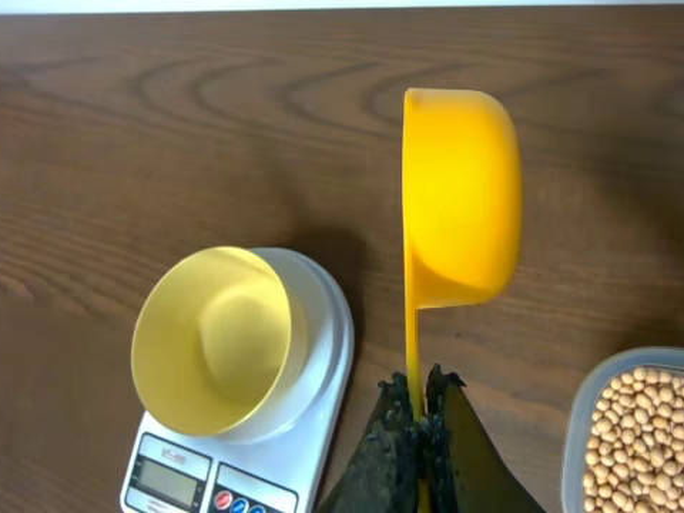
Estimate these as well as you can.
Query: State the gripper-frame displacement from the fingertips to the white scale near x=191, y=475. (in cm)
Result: left: 15.8cm, down: 21.4cm, forward: 16.4cm
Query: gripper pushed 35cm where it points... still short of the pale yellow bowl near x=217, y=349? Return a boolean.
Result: false
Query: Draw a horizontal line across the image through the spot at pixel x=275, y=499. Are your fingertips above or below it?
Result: above
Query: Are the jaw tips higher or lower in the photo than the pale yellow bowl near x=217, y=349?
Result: lower
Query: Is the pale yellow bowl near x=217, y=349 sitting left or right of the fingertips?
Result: left
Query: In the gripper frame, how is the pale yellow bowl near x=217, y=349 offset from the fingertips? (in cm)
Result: left: 14.1cm, down: 13.3cm, forward: 20.6cm
